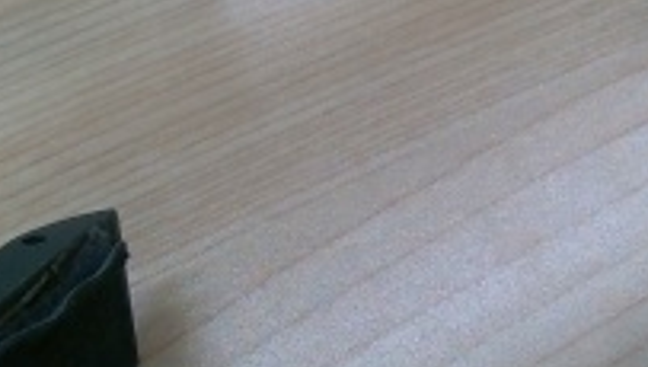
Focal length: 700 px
Point [87, 11] vs point [339, 177]: how much deeper into the scene is the first? -> 2.1 centimeters
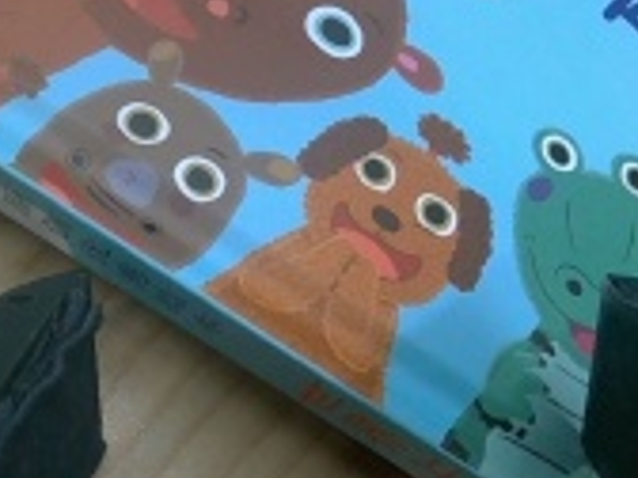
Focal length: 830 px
Point [480, 165] vs point [309, 229]: how much deeper into the scene is the first? -> 2.0 centimeters
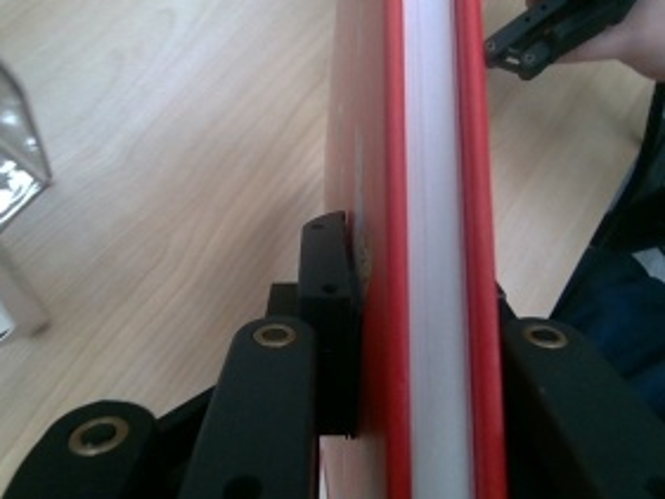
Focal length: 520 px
Point [547, 36] vs point [429, 74]: how much deeper into the scene is the first? -> 20.5 centimeters
